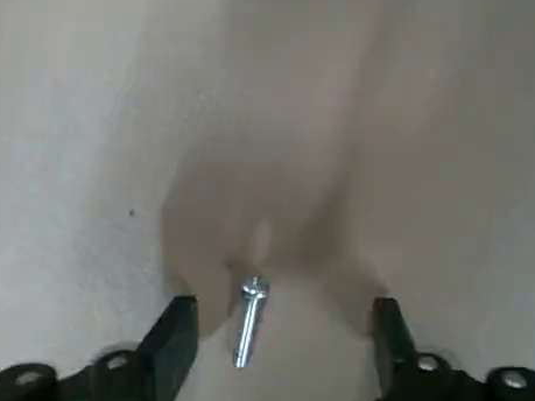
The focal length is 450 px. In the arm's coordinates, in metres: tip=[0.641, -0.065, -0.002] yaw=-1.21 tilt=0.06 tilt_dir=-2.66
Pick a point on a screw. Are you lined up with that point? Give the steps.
Screw: at (248, 319)
Going straight down, the gripper lands at: (287, 315)
Error right in the picture ~ -0.013 m
Error up in the picture ~ 0.000 m
Picture right, in the arm's axes = (cos(yaw), sin(yaw)) = (cos(-1.21), sin(-1.21)) = (0.353, -0.936)
Picture up, in the arm's axes = (-sin(yaw), cos(yaw)) = (0.936, 0.353)
Move = error right * picture right + error up * picture up = -0.013 * (0.353, -0.936) + 0.000 * (0.936, 0.353) = (-0.005, 0.012) m
New position = tip + move = (0.641, -0.065) + (-0.005, 0.012) = (0.636, -0.053) m
Distance to move = sqrt((-0.005)**2 + 0.012**2) = 0.013 m
Lined up (within 0.02 m)? 0.013 < 0.02, so yes
